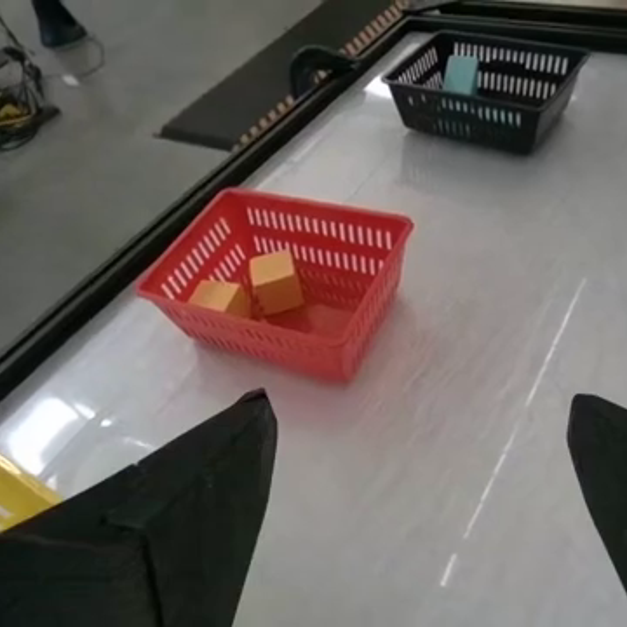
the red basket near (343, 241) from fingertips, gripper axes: Left by 3.2 centimeters, down by 2.7 centimeters, forward by 28.7 centimeters.
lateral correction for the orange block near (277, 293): Left.
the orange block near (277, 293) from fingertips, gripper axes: Left by 7.8 centimeters, down by 6.1 centimeters, forward by 27.5 centimeters.
